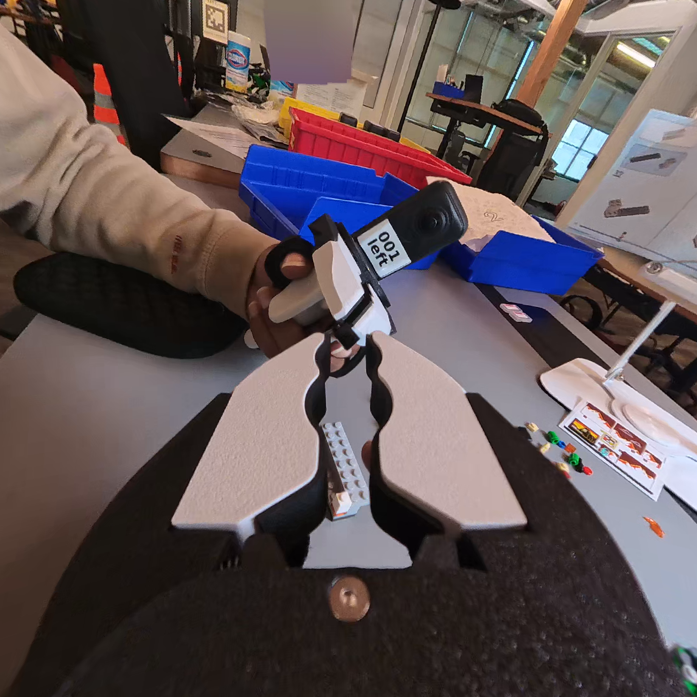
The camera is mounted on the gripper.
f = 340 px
| the instruction booklet at (670, 180) camera range | 34.5 cm |
| camera distance pixel (110, 292) minus pixel (435, 185) | 4.8 cm |
| the sticker sheet at (617, 449) or the grey table at (74, 414) farther away | the sticker sheet |
| excess range of pixel (21, 104) relative to pixel (394, 548) | 5.9 cm |
| pixel (214, 24) camera range | 281.6 cm |
